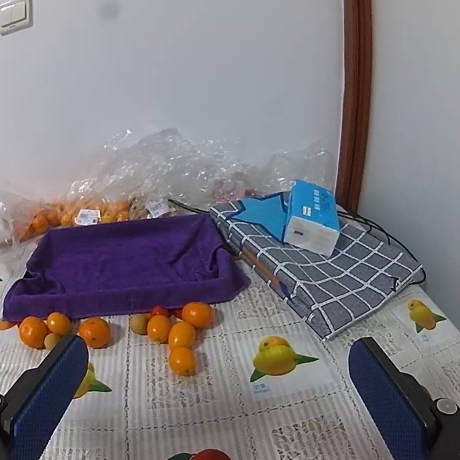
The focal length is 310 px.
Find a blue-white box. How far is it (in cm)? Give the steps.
Location: (311, 225)
Endpoints: (287, 210), (340, 226)
Size in the image = sqrt((340 - 287)^2 + (226 - 210)^2) = 55 px
Actual size ≈ 9.3 cm
Depth = focal length * actual size / size in the image = 310 * 9.3 / 55 = 52.4 cm
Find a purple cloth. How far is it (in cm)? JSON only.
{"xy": [132, 266], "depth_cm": 50.3}
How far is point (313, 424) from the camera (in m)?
0.27
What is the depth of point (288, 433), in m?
0.27
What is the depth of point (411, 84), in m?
0.48
